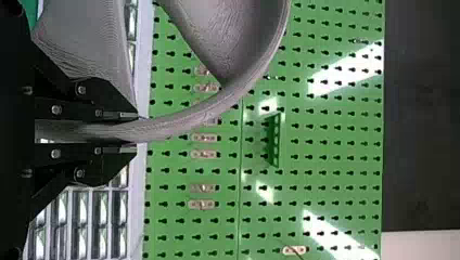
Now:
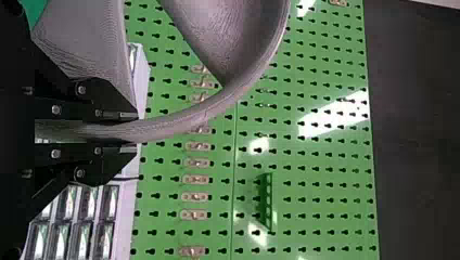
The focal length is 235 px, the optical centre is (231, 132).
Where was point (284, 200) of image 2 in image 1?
[292, 158]
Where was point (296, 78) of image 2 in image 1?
[307, 32]
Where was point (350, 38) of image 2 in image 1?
out of view
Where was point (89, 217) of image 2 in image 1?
hidden
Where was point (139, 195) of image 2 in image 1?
[150, 153]
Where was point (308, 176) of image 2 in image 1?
[317, 133]
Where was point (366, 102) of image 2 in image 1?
[380, 57]
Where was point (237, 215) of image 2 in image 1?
[245, 171]
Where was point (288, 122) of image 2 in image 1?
[297, 80]
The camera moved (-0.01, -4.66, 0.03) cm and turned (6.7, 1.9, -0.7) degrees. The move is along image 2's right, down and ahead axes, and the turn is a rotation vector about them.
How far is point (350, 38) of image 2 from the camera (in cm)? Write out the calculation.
Same point in image 1: out of view, so can't triangulate
Depth ≈ 88.9 cm
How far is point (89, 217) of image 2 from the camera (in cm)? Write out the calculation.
Same point in image 1: hidden, so can't triangulate
Depth ≈ 48.4 cm
